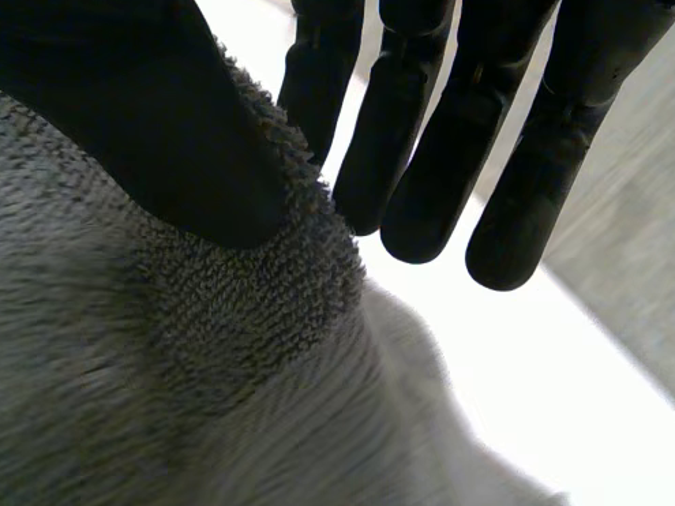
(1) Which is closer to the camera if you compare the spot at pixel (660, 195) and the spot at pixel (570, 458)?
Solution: The spot at pixel (570, 458)
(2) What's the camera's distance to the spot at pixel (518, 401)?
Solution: 319 mm
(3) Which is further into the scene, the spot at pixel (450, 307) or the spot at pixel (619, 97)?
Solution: The spot at pixel (619, 97)
